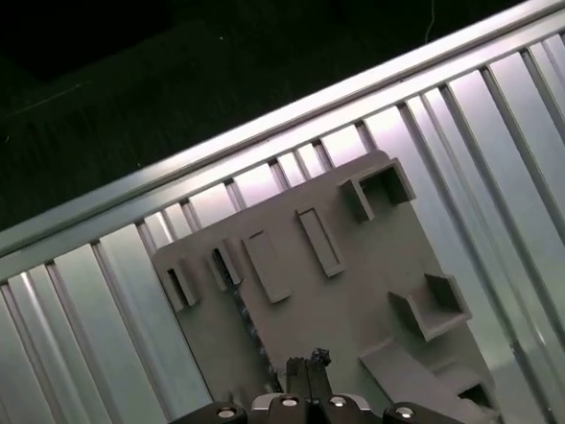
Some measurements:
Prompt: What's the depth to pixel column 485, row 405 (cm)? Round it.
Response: 27cm.

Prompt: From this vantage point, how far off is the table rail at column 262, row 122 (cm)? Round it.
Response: 31cm.

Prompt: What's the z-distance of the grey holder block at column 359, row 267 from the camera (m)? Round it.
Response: 0.30m.

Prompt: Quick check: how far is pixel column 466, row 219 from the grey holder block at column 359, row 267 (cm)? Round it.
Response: 10cm.

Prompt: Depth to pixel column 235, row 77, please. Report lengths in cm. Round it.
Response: 113cm.

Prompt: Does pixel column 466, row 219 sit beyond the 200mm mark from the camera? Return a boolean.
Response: True

